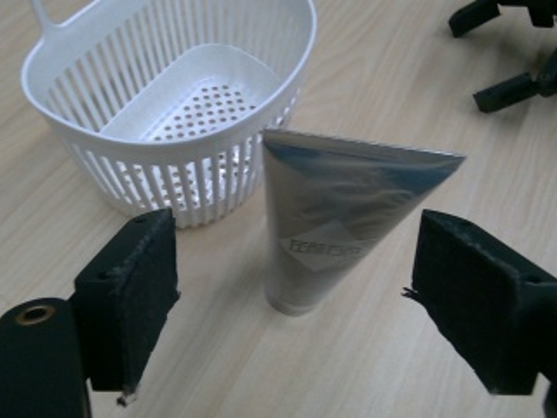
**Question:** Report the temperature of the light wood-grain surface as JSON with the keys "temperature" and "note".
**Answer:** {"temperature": null, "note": "The temperature of the surface can't be told from a photo."}

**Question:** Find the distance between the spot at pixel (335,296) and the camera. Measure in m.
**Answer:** 0.238

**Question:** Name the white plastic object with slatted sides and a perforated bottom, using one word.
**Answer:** Basket

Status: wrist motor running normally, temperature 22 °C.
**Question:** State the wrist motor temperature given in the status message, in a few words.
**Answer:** 22 °C

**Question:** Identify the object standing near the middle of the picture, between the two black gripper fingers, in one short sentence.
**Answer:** It is a squeeze tube standing upright.

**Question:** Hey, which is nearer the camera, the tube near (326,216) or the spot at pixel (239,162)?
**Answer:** tube near (326,216)

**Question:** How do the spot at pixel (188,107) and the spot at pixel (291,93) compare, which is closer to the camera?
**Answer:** spot at pixel (291,93)

